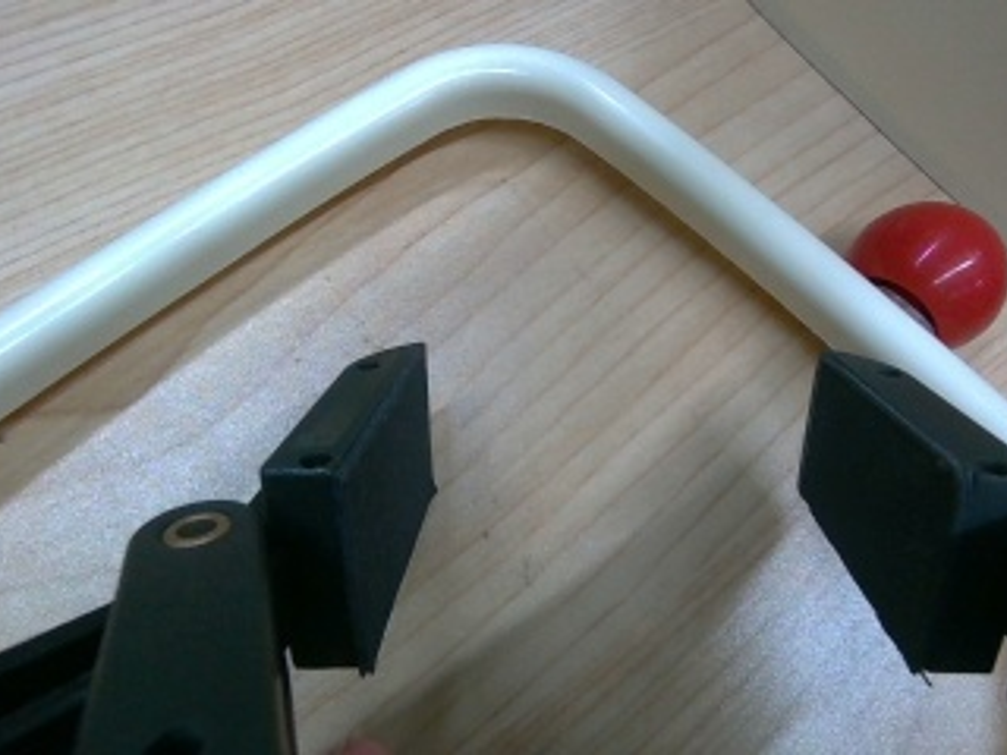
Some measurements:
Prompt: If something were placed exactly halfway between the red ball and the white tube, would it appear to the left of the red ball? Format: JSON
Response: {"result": "yes"}

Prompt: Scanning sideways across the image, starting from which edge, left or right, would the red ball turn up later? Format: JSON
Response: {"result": "left"}

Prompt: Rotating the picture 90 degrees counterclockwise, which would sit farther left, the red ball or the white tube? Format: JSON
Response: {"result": "the white tube"}

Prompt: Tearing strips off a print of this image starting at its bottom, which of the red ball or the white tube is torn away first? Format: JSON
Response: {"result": "the red ball"}

